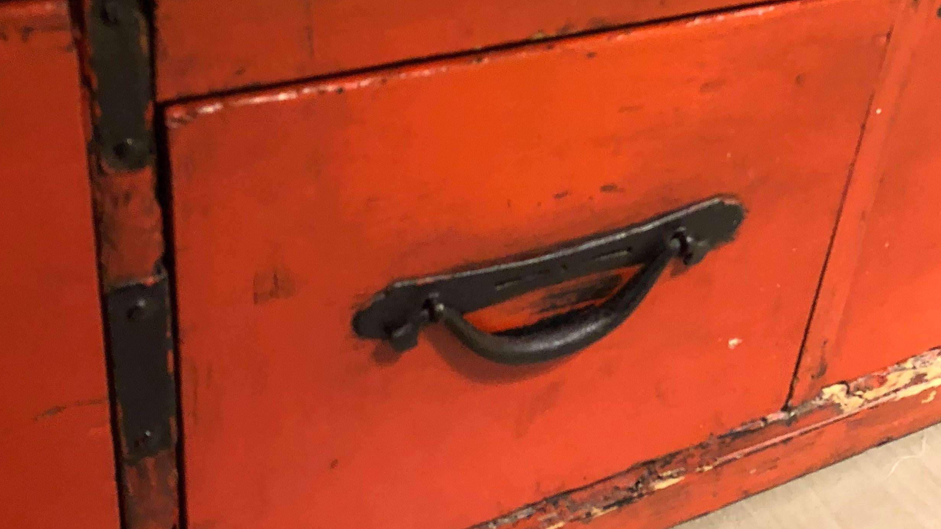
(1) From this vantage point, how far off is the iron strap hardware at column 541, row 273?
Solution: Approximately 20 inches.
